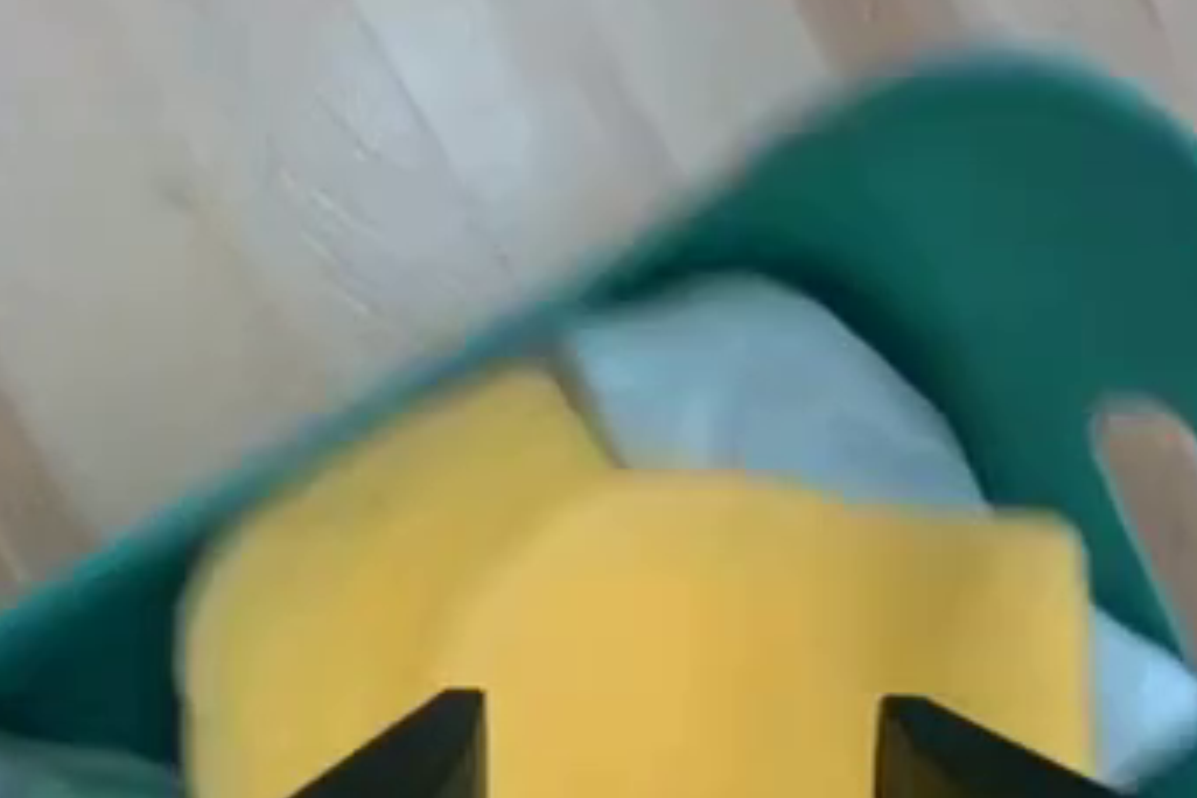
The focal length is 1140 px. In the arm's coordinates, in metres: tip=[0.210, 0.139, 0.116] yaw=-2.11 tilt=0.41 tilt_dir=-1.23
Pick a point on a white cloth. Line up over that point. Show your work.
White cloth: pixel (761, 383)
Spot straight below the gripper: (553, 662)
Error right in the image ≈ 0.036 m
Error up in the image ≈ 0.040 m
Image right, in the arm's axes = (cos(yaw), sin(yaw)) = (cos(-2.11), sin(-2.11)) = (-0.513, -0.858)
Image up, in the arm's axes = (-sin(yaw), cos(yaw)) = (0.858, -0.513)
Move = error right × image right + error up × image up = 0.036 × (-0.513, -0.858) + 0.040 × (0.858, -0.513) = (0.016, -0.051) m
New position = tip + move = (0.210, 0.139) + (0.016, -0.051) = (0.226, 0.088) m
Distance to move = √(0.016² + (-0.051)²) = 0.053 m
Already lined up (within 0.02 m)? 0.053 ≥ 0.02, so no
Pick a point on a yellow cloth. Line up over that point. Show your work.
Yellow cloth: pixel (649, 645)
Spot straight below the gripper: (553, 662)
Error right in the image ≈ 0.014 m
Error up in the image ≈ 0.002 m
Image right, in the arm's axes = (cos(yaw), sin(yaw)) = (cos(-2.11), sin(-2.11)) = (-0.513, -0.858)
Image up, in the arm's axes = (-sin(yaw), cos(yaw)) = (0.858, -0.513)
Move = error right × image right + error up × image up = 0.014 × (-0.513, -0.858) + 0.002 × (0.858, -0.513) = (-0.005, -0.013) m
New position = tip + move = (0.210, 0.139) + (-0.005, -0.013) = (0.205, 0.126) m
Distance to move = √((-0.005)² + (-0.013)²) = 0.014 m
Already lined up (within 0.02 m)? 0.014 < 0.02, so yes
